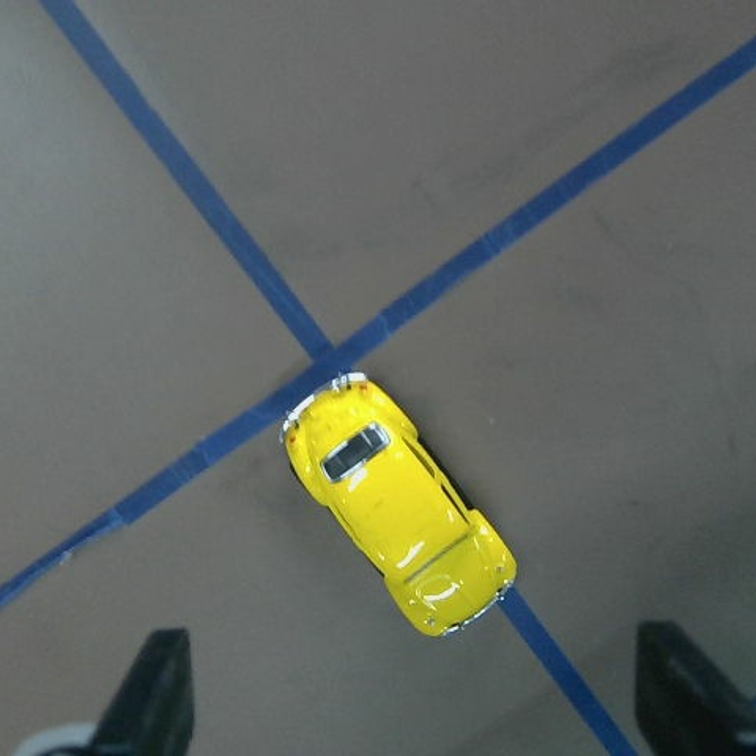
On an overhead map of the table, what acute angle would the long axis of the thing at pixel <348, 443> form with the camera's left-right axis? 53 degrees
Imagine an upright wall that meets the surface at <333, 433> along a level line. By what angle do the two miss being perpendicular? 39 degrees
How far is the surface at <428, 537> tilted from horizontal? 15 degrees
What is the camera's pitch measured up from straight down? 10 degrees
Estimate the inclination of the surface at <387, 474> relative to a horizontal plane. 13 degrees
